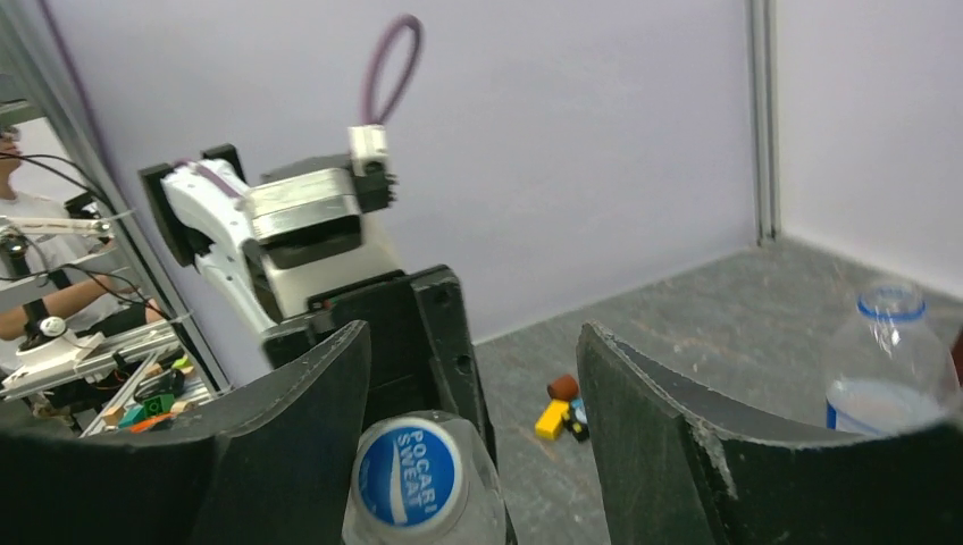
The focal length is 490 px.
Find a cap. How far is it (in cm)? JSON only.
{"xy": [409, 487], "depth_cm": 12.2}
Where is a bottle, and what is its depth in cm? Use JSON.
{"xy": [887, 362], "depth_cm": 29.2}
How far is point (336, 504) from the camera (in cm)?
11.2
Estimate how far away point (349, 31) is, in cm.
68.1
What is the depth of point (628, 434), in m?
0.099
